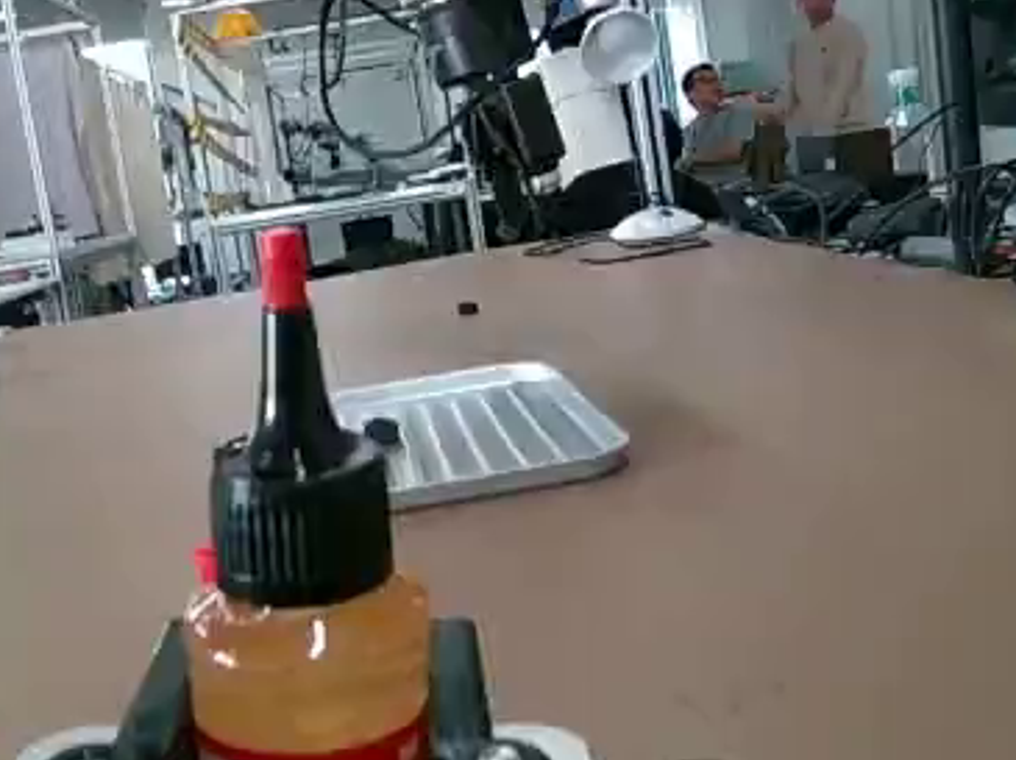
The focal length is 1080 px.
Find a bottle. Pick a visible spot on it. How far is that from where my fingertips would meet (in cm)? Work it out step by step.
Where the fingertips would meet: at (328, 663), depth ≈ 15.6 cm
Bottle: at (307, 641), depth ≈ 12.4 cm
Forward = object depth - fingertip depth = 12.4 - 15.6 = -3.2 cm
Right of the fingertips ≈ -0.1 cm
Down from the fingertips ≈ -1.4 cm
Straight-line distance = sqrt(forward^2 + right^2 + down^2) = sqrt((-3.2)^2 + (-0.1)^2 + (-1.4)^2) = 3.5 cm
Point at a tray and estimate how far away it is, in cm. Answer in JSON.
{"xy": [499, 427], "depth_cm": 64.4}
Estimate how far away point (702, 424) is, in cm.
59.7
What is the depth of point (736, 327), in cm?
85.5
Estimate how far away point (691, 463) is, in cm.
53.3
